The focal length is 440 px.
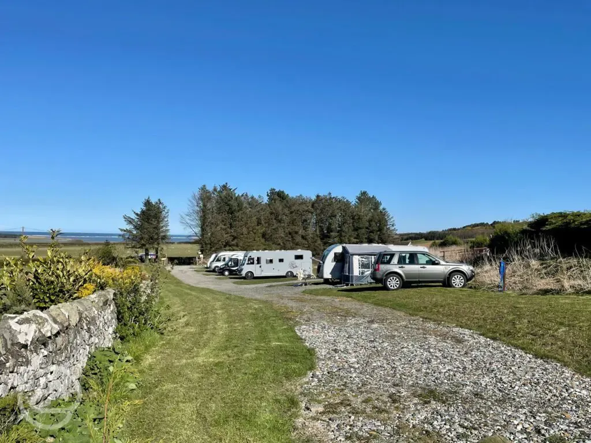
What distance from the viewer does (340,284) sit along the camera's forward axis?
81.4 ft

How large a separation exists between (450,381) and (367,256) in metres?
16.9

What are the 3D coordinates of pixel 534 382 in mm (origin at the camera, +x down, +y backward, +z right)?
(2122, -5766, 3148)

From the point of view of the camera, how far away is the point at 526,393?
5359 millimetres

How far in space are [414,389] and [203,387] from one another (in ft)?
8.81

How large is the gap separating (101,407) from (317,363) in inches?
147

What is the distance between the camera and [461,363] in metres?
6.82

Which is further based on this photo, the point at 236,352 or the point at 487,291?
the point at 487,291

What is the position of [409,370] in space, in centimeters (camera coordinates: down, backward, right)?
(221, -651, 169)

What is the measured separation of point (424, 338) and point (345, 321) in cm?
266

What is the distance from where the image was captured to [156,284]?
9117mm

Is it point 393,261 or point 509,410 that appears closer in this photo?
point 509,410

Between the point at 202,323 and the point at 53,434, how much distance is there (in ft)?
23.2

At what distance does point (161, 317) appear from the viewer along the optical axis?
9758 millimetres

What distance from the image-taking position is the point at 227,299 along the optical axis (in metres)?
17.3

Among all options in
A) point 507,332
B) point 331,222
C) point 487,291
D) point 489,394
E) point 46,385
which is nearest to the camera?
point 46,385

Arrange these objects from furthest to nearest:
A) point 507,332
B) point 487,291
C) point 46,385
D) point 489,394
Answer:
point 487,291, point 507,332, point 489,394, point 46,385

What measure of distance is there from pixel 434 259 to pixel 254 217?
4192 cm

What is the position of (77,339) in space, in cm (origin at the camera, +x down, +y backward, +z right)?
(140, -521, -259)

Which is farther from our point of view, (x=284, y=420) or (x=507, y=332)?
(x=507, y=332)

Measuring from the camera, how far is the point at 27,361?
13.0 feet

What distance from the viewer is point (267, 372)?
248 inches

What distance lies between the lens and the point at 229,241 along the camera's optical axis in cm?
5525
